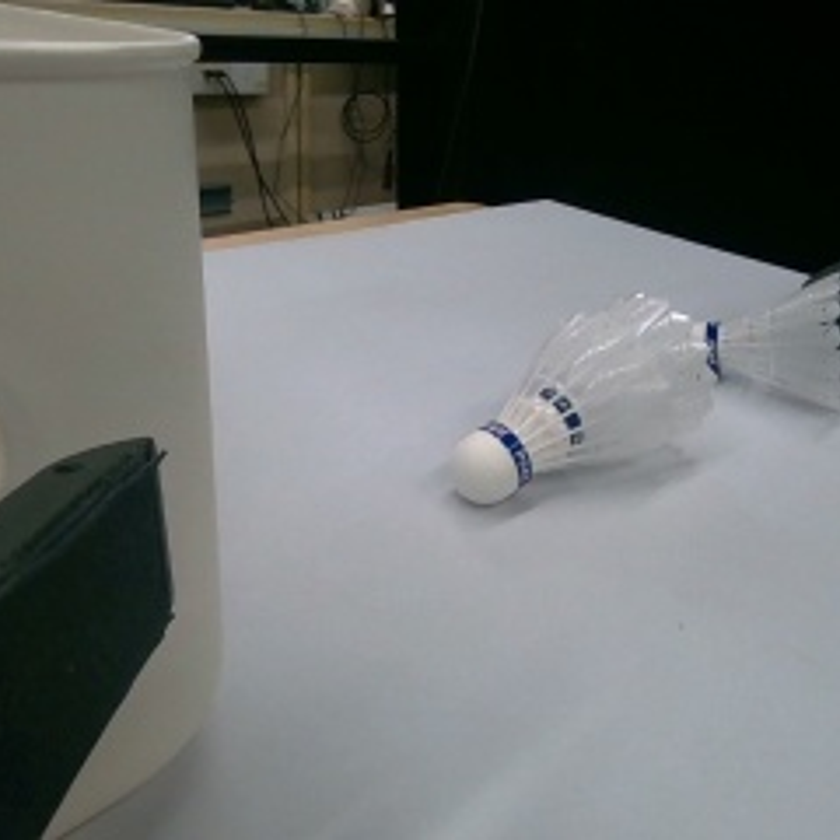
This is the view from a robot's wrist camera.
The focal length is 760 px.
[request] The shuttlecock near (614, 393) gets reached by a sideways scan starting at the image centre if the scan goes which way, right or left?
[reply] right
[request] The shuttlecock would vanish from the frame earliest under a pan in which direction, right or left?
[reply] left
